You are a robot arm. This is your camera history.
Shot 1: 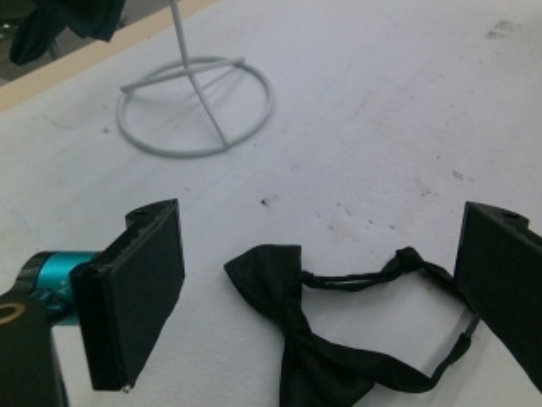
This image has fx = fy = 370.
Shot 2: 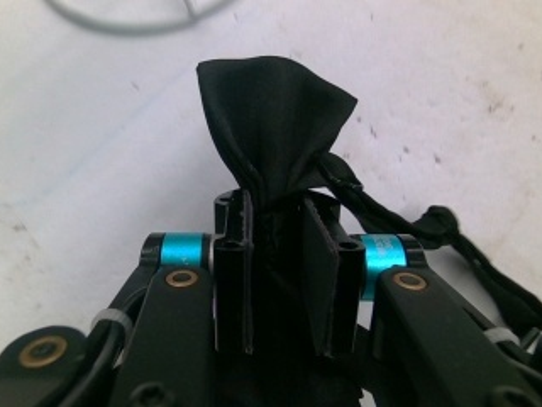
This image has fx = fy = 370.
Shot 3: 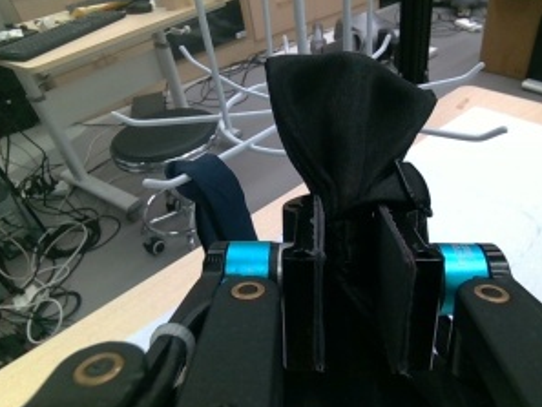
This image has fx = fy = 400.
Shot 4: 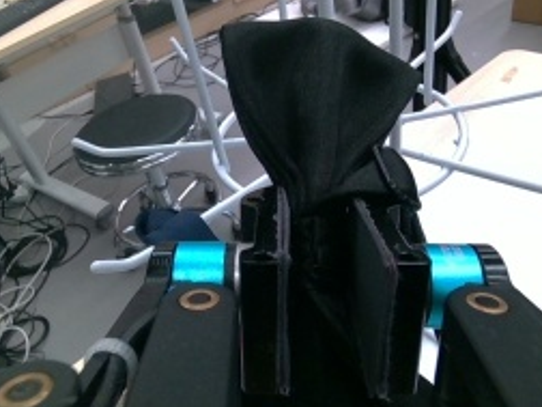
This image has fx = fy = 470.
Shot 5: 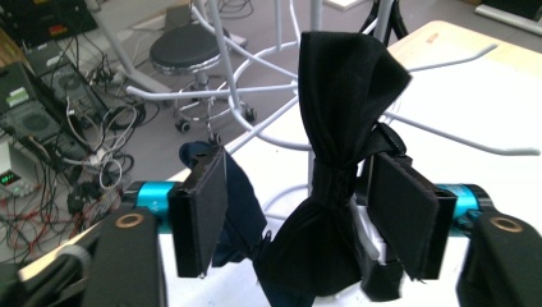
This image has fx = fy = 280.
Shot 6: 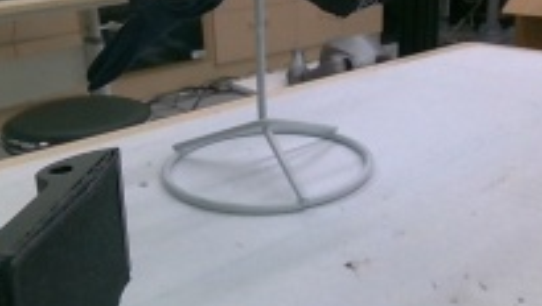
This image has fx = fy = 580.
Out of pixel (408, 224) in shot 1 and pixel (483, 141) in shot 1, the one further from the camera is pixel (483, 141) in shot 1.
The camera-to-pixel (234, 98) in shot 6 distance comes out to 284.8 cm.
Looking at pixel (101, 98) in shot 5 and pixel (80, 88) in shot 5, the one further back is pixel (101, 98) in shot 5.
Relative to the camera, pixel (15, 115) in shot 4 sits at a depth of 158.6 cm.
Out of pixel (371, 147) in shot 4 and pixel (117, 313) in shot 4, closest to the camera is pixel (371, 147) in shot 4.
